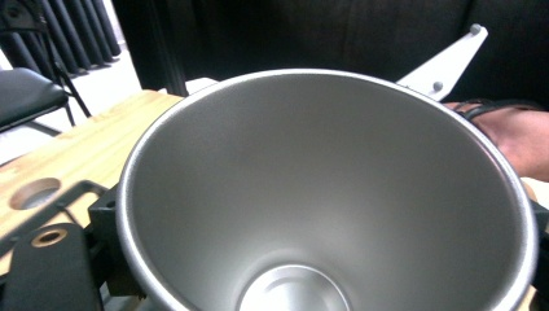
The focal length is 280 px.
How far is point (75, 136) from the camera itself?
15.89 inches

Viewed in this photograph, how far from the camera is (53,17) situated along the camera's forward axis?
165.0cm

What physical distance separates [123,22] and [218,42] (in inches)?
16.34

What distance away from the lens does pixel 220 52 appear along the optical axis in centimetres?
140.5

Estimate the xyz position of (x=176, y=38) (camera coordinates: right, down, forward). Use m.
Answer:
(-0.456, -0.548, 1.304)

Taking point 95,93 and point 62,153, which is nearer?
point 62,153

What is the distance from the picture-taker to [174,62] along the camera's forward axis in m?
1.332

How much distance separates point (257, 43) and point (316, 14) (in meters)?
0.315

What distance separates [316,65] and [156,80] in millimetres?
782

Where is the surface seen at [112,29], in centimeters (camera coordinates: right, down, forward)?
(-116.1, -90.5, 199.1)

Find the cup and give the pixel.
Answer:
(324, 195)

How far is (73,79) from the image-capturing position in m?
1.827

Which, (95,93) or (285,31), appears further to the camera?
(95,93)

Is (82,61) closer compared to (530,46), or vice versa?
(530,46)

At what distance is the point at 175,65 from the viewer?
134.0 centimetres

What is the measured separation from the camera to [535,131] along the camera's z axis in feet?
0.708

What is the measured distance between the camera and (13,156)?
4.322ft

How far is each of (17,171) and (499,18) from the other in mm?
1130
